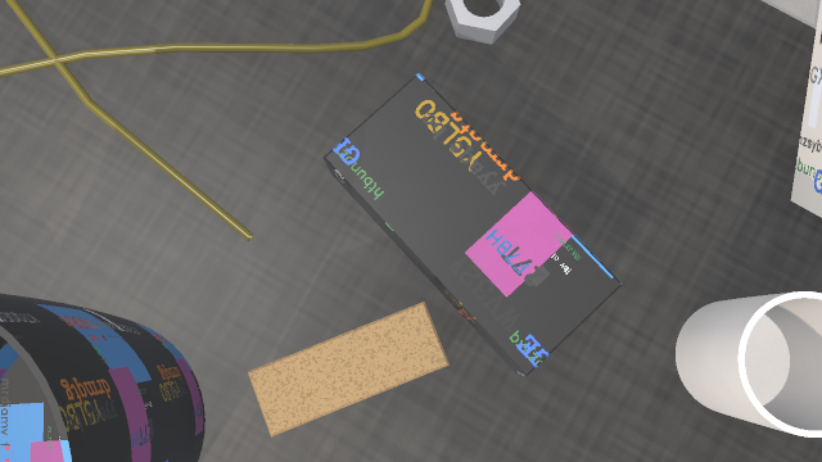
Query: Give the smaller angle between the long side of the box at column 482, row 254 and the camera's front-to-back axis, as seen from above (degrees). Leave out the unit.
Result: 43
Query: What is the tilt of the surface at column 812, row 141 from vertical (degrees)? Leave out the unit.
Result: 0
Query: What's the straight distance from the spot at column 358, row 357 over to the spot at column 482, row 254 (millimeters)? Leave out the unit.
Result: 56
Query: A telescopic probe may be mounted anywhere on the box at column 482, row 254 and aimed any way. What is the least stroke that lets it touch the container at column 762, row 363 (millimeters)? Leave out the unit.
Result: 33
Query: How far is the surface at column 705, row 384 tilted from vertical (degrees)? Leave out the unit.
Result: 1
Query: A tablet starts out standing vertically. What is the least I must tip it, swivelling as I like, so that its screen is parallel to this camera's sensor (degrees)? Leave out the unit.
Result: 82
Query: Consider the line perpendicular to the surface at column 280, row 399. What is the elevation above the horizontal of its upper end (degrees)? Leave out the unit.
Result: 90
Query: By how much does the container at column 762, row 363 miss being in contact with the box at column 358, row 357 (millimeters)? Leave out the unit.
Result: 88
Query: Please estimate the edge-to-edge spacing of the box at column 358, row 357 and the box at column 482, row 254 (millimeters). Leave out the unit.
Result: 8
